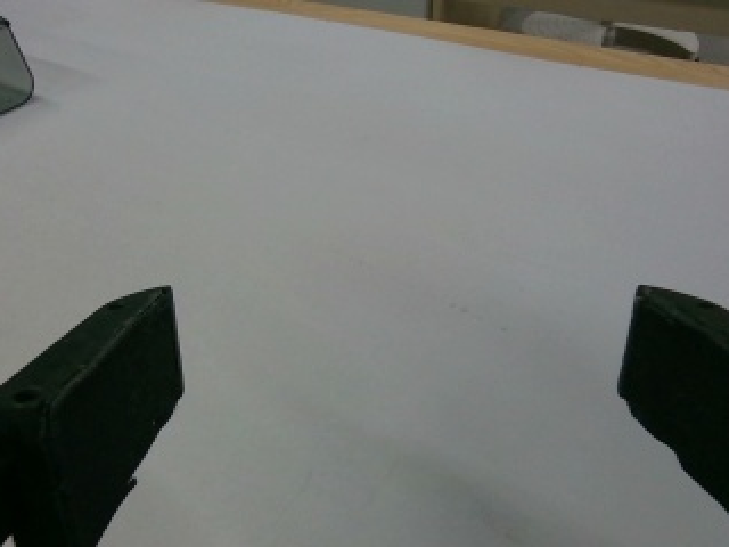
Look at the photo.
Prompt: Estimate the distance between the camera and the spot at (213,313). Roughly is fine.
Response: The spot at (213,313) sits about 184 mm away.

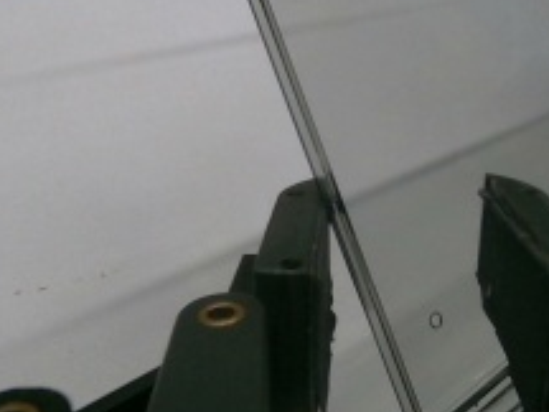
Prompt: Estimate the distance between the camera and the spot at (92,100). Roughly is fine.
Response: The spot at (92,100) sits about 214 mm away.

